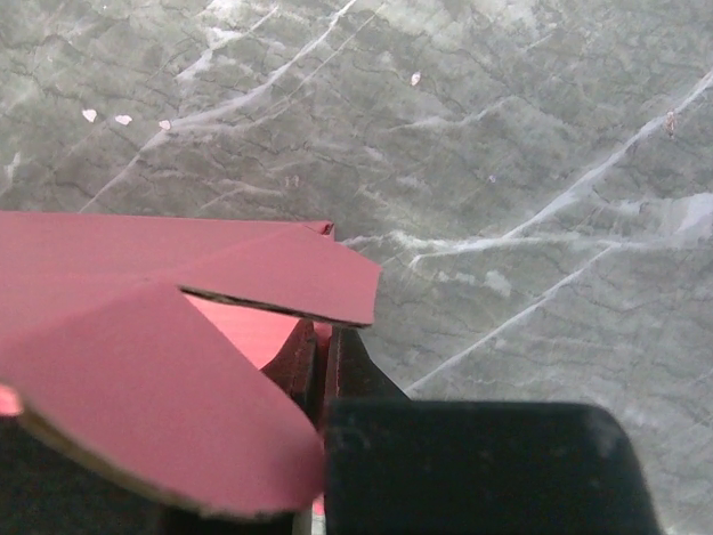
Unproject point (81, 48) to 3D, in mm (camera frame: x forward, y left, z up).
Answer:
(144, 81, 65)

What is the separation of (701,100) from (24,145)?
7.69 inches

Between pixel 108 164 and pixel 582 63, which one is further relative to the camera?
pixel 108 164

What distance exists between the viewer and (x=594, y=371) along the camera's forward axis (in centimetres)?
14.8

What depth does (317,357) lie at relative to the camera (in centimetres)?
10.9

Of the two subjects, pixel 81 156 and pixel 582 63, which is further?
pixel 81 156

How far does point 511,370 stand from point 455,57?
3.61 inches

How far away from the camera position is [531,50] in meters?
0.131

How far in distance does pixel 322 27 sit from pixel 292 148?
0.034m

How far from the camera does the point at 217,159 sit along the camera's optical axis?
14.6cm

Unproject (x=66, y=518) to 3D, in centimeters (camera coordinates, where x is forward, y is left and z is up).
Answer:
(2.9, 1.8, -1.5)

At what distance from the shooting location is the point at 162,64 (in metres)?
0.142

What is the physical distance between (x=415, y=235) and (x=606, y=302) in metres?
0.058

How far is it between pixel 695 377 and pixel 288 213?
5.07 inches

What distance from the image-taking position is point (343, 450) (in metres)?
0.032

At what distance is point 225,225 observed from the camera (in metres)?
0.143

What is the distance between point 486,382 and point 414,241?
0.049 m

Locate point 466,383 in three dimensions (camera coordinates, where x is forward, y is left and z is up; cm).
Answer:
(15.3, -3.4, -3.6)

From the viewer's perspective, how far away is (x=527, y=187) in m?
0.139

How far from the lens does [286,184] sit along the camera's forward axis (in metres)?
0.146
